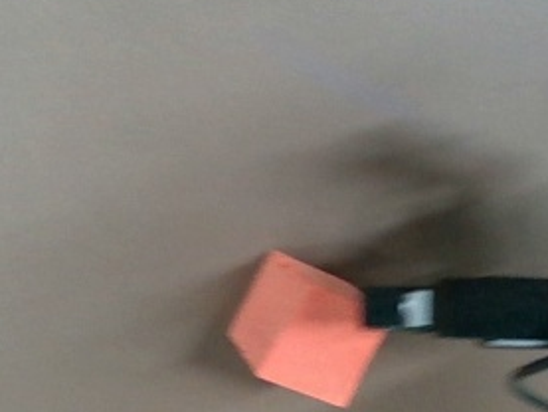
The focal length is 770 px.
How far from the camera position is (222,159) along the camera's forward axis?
43.9cm

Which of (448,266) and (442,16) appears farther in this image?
(448,266)

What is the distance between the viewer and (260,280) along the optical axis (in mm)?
456

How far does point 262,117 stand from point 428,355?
0.665 ft

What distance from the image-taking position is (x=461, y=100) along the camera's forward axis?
1.560 ft

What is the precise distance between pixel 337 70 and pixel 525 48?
0.127m

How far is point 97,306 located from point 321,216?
141 millimetres

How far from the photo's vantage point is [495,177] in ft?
1.629

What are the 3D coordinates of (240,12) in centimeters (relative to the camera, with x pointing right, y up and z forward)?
(-1.7, 10.3, 42.3)

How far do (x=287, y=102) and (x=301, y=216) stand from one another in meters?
0.069

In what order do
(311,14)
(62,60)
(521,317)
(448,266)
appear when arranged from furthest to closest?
(448,266)
(311,14)
(62,60)
(521,317)

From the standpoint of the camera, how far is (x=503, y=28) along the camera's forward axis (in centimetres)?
47.2

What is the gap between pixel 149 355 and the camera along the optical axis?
1.490ft

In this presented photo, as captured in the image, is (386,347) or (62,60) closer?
(62,60)

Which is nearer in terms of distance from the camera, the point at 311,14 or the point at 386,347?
the point at 311,14

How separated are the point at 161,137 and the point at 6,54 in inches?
3.41

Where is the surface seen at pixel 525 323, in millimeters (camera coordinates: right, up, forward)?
(116, -54, 345)

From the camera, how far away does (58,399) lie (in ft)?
1.456

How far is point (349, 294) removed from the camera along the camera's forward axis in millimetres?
428

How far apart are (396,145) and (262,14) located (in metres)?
0.113

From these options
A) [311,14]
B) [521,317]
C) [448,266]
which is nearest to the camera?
[521,317]

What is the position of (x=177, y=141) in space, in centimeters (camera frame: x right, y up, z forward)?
(-5.2, 3.5, 42.9)

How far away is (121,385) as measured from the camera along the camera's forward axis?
45.4cm
